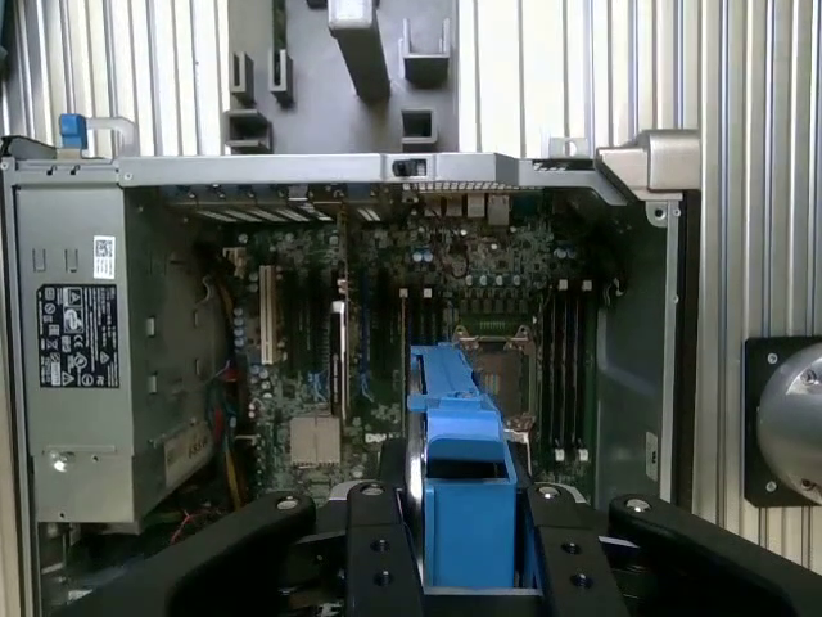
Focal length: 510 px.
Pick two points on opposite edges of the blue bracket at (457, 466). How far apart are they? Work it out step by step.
Real size ~ 2.1 cm
Edge pixels: (427, 470), (511, 461)
Size in pixels = sqrt((511 - 427)**2 + (470 - 461)**2) = 84 px
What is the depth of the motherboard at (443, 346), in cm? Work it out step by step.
Real size ~ 31.9 cm
Edge pixels: (235, 353), (594, 341)
Size in pixels = sqrt((594 - 235)**2 + (353 - 341)**2) = 359 px
Depth = focal length * real size / size in pixels = 510 * 31.9 / 359 = 45.3 cm
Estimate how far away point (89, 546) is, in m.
0.351
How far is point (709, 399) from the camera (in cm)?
46.9
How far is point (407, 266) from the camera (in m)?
0.445
